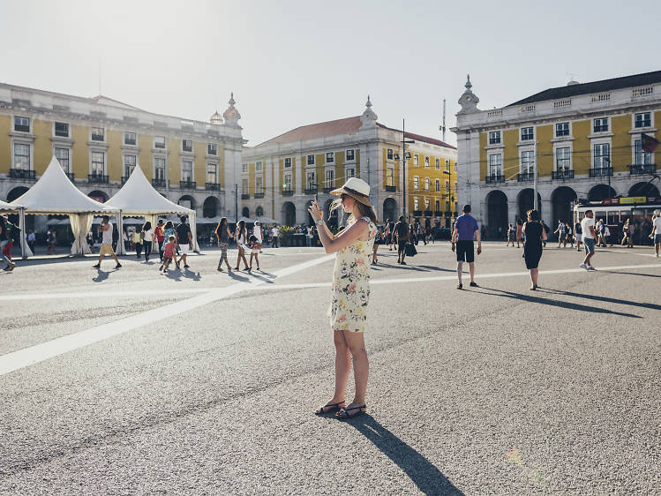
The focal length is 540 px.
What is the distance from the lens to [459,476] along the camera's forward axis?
9.24 ft

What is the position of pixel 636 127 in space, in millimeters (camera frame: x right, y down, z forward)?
(23334, -9179, 40794)

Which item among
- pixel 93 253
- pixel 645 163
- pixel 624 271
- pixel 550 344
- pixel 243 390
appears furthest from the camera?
pixel 645 163

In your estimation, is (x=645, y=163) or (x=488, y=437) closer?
(x=488, y=437)

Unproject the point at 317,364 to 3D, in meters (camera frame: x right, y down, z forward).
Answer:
(-0.12, 1.10, 5.04)

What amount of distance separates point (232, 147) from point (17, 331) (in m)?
49.6

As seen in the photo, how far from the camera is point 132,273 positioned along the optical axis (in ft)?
49.5

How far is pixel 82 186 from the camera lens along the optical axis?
43.8 metres

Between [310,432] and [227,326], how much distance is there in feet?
12.4

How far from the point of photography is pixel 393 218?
194 feet

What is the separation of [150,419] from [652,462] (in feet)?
10.1

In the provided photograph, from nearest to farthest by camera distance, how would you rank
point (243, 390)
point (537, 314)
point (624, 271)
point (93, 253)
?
point (243, 390), point (537, 314), point (624, 271), point (93, 253)

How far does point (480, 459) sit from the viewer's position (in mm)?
3005

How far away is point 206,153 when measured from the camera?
5257 centimetres

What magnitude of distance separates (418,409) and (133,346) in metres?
3.46

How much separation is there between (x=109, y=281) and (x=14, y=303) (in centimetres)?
376

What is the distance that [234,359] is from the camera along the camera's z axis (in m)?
5.22

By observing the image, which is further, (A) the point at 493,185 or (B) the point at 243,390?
(A) the point at 493,185

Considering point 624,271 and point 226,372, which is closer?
point 226,372

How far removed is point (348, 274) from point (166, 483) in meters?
1.77

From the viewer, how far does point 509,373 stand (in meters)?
4.70

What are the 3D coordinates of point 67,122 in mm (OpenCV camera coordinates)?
(-21053, -10067, 42892)

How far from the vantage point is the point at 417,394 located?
4.16 metres
